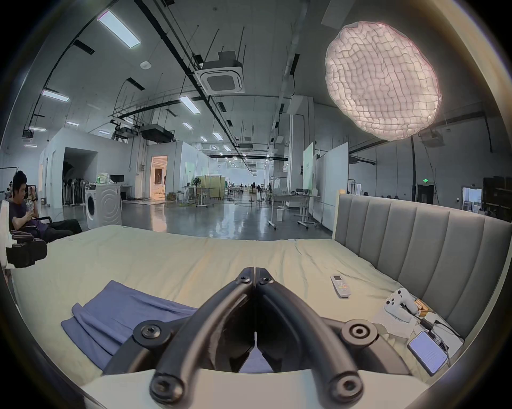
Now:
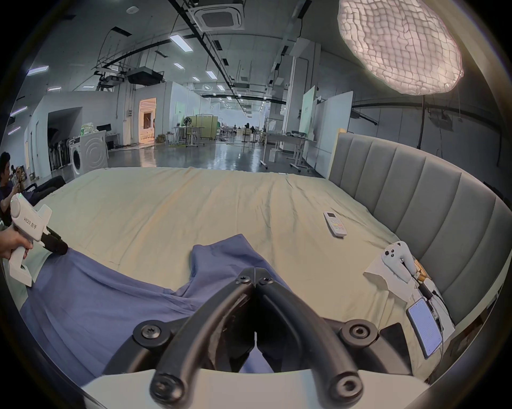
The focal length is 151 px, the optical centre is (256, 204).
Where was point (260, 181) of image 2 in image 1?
[273, 251]
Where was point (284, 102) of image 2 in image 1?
[286, 159]
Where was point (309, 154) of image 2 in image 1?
[315, 209]
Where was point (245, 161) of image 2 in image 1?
[253, 221]
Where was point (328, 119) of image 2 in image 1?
[329, 173]
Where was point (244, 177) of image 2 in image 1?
[258, 247]
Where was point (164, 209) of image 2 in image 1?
[191, 282]
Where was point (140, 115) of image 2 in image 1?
[152, 171]
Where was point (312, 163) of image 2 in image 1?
[318, 218]
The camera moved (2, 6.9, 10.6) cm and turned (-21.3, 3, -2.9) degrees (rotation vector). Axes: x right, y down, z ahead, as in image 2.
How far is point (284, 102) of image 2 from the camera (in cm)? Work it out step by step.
In image 1: (286, 159)
Lens distortion: too large to triangulate
Depth ≈ 587.4 cm
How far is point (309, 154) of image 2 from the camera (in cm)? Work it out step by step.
In image 1: (315, 209)
Lens distortion: small
With the camera's turn undone = (315, 209) rotated by (21.3, -3, 2.9) degrees = (310, 154)
Disparity in x = 310 - 309 = 1 px, too small to triangulate
Depth ≈ 375.5 cm
